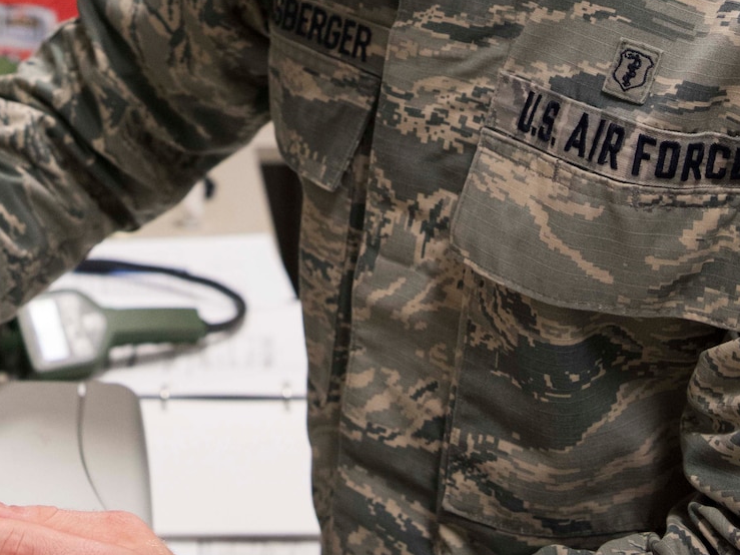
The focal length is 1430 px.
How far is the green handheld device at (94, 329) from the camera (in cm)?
132.4
